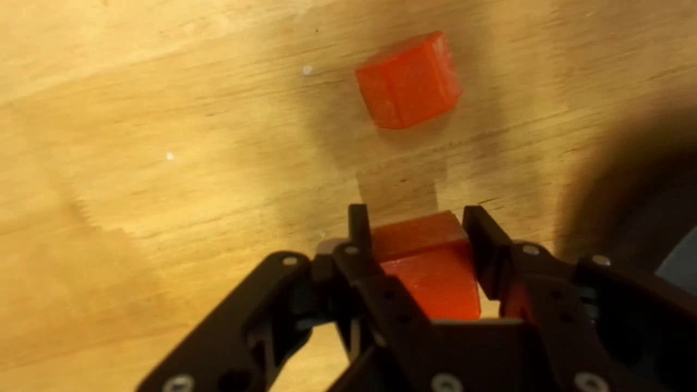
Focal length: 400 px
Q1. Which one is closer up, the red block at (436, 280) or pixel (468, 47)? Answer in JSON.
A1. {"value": "red block at (436, 280)"}

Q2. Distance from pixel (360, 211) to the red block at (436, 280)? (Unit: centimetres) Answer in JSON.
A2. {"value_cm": 3.9}

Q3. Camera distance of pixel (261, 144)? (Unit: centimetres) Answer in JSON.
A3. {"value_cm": 20.4}

